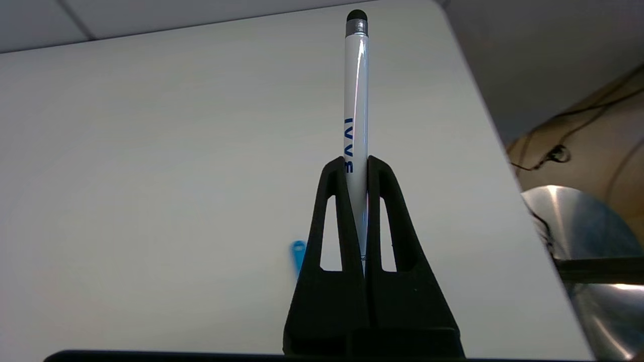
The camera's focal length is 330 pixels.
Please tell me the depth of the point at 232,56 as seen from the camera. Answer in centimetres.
I'd say 39.9 centimetres.

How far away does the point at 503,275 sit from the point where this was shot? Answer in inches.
Roughly 13.4 inches.

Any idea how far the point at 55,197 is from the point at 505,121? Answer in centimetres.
Looks like 81.5 centimetres.

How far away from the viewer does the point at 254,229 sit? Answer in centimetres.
Somewhere near 33.5 centimetres.

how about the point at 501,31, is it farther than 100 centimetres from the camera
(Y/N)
N

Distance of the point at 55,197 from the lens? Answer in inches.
That's 13.0 inches.

